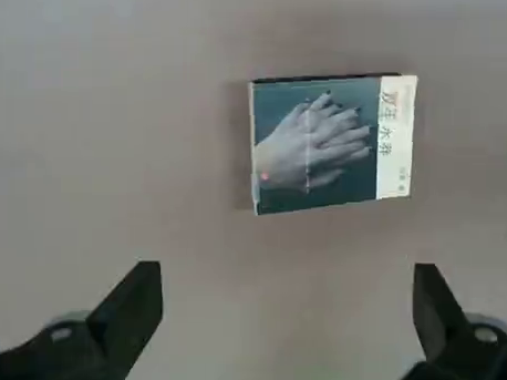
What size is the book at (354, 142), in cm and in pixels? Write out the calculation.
Actual span ≈ 20.8 cm
Opposite edges: (251, 147), (412, 140)
Span in the image = √((412 - 251)² + (147 - 140)²) = 161 px
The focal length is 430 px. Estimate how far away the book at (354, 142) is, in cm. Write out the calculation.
Depth = focal length × actual span / span in the image = 430 × 20.8 / 161 = 55.6 cm
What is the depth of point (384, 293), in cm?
63.6
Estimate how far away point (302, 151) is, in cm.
51.9
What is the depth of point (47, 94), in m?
0.464
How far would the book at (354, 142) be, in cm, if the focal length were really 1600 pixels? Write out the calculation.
Depth = focal length × actual span / span in the image = 1600 × 20.8 / 161 = 206.7 cm
